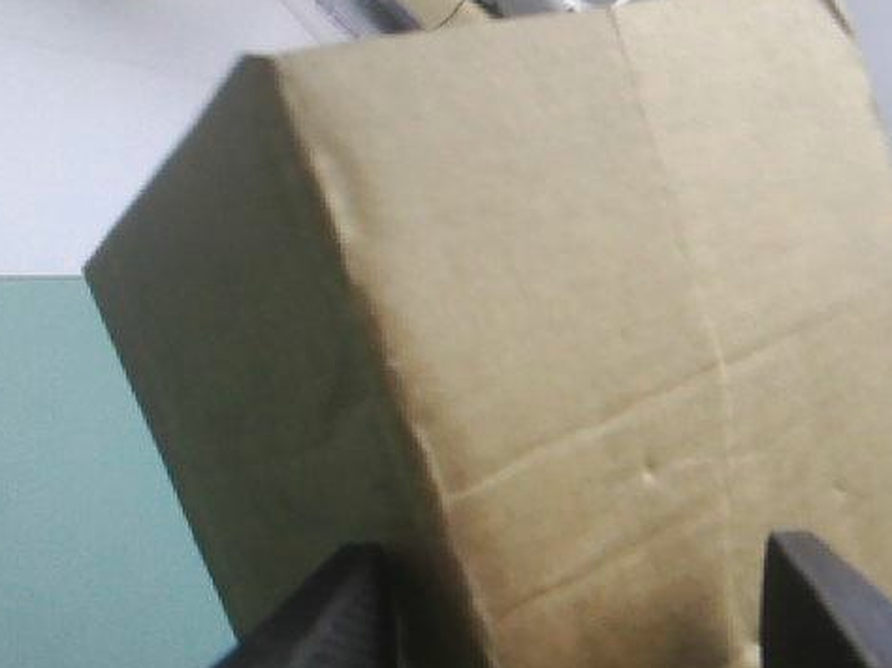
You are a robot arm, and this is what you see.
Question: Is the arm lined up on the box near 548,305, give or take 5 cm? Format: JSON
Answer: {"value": true}

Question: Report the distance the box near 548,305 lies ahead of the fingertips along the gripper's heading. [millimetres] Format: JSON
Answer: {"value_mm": 13}

